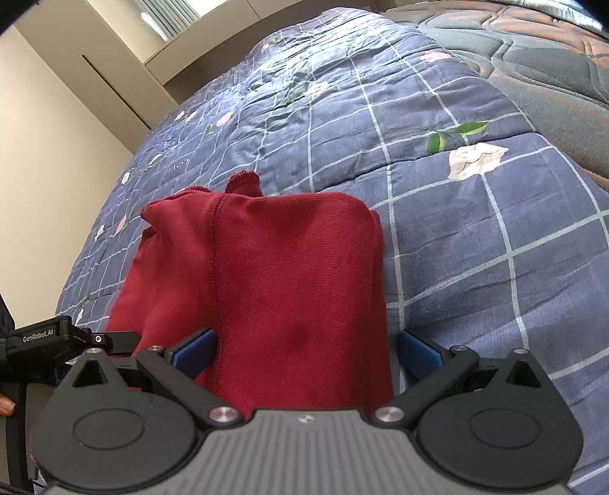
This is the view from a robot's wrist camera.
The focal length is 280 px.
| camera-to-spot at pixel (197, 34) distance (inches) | 41.8 |
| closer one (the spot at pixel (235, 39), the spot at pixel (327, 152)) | spot at pixel (327, 152) |
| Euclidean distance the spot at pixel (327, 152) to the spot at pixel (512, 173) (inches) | 6.4 |
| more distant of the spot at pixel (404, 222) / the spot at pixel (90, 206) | spot at pixel (90, 206) |
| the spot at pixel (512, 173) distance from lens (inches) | 5.7 |
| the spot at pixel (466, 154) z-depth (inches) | 6.9 |
